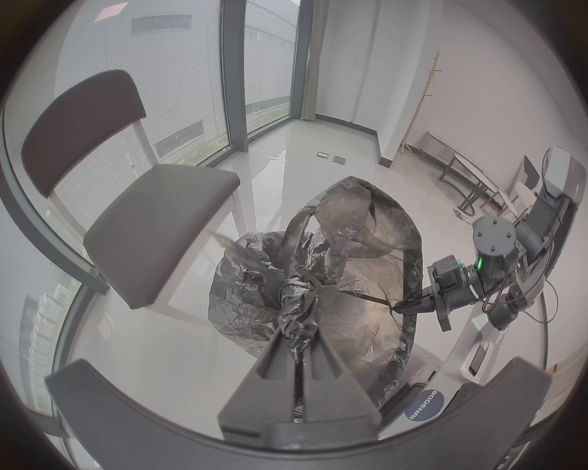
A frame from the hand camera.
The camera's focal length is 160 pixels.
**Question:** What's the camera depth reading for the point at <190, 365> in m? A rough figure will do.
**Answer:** 0.4 m

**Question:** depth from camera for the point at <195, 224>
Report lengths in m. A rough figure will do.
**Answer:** 0.3 m

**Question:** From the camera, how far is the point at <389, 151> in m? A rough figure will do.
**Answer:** 1.4 m

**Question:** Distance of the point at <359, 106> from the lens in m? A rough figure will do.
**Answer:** 2.0 m

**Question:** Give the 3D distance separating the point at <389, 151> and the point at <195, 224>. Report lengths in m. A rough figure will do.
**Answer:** 1.8 m

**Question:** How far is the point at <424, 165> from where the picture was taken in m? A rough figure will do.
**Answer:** 1.8 m

